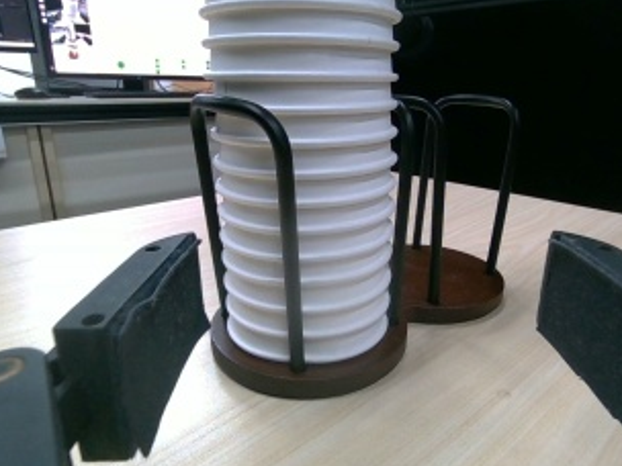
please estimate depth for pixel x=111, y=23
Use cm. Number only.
160.7
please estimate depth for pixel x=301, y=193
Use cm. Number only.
18.3
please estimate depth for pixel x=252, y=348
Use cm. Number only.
21.5
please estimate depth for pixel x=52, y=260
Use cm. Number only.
36.3
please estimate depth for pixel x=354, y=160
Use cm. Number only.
18.3
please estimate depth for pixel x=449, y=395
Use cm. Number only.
20.4
